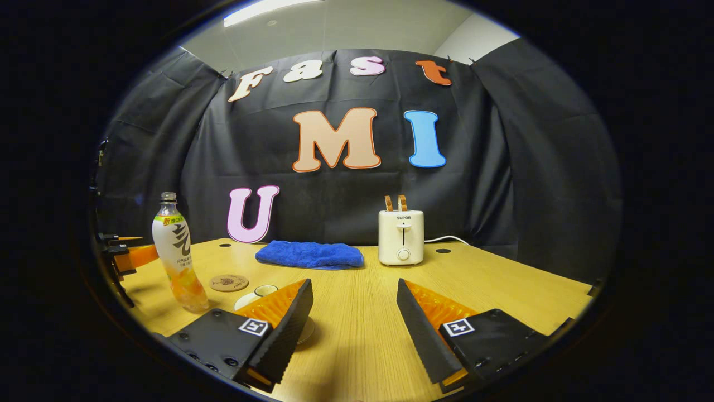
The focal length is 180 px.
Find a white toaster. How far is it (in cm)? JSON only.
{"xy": [400, 222], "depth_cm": 44.5}
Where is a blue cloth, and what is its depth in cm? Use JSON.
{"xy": [333, 257], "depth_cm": 46.0}
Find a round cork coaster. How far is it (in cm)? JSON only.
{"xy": [226, 282], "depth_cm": 27.0}
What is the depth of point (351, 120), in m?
0.722
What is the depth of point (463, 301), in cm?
22.2
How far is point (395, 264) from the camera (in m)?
0.445
